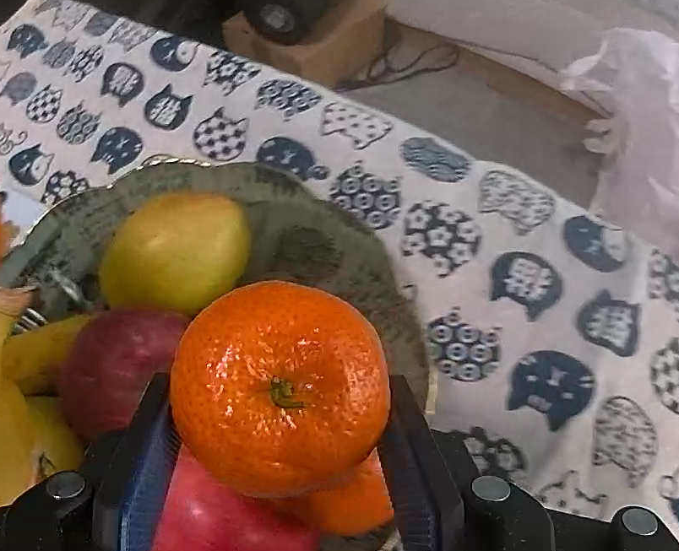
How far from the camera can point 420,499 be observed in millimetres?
81

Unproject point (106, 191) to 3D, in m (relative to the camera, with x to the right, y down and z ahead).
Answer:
(-0.127, -0.046, 0.264)

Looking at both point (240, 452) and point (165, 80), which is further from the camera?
point (165, 80)

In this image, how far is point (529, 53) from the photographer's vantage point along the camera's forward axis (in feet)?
2.489

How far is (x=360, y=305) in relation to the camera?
9.07 inches

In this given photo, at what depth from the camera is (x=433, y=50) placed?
86.3 cm

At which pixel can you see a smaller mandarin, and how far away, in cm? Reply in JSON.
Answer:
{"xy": [279, 385], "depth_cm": 9.3}

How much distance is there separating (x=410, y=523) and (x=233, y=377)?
4.2 cm

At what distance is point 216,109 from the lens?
32.8cm

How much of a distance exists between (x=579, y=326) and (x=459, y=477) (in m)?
0.179

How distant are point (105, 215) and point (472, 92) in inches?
28.42

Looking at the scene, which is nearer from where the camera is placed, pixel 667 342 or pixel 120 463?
pixel 120 463

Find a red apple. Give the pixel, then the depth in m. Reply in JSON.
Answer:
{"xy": [229, 537], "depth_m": 0.158}

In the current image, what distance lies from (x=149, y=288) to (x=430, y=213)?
0.488 feet

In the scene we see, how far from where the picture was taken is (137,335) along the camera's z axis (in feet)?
0.655

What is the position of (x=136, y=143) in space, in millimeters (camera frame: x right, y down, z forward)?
(-140, -93, 335)

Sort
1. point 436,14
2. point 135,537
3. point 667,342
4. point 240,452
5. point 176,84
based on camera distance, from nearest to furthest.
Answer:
point 135,537 < point 240,452 < point 667,342 < point 176,84 < point 436,14

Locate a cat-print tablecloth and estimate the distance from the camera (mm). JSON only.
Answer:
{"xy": [638, 321], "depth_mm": 230}

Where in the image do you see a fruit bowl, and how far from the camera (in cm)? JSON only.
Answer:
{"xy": [368, 254], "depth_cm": 23.0}

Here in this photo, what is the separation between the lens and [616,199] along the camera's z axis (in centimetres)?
62.4

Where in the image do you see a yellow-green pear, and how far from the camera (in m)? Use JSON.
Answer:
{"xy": [174, 254], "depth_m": 0.231}

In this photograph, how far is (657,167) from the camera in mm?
543

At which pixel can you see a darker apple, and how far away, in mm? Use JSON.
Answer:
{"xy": [119, 368], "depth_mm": 194}
